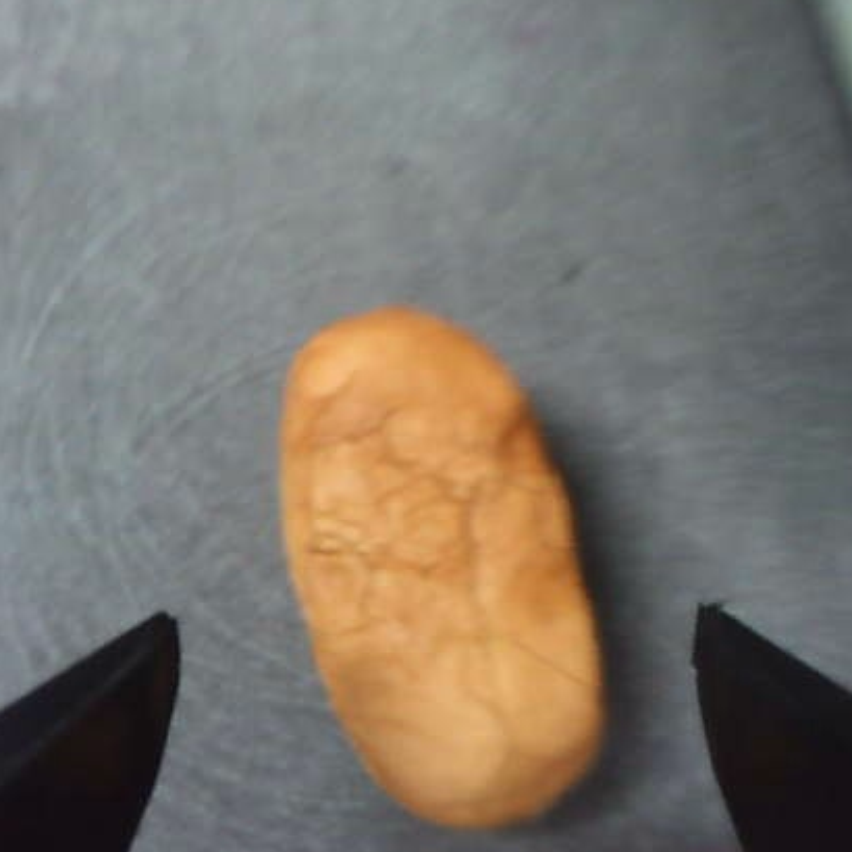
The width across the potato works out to 1.9 inches.
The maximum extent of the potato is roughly 3.6 inches.
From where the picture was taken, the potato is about 6.1 inches away.
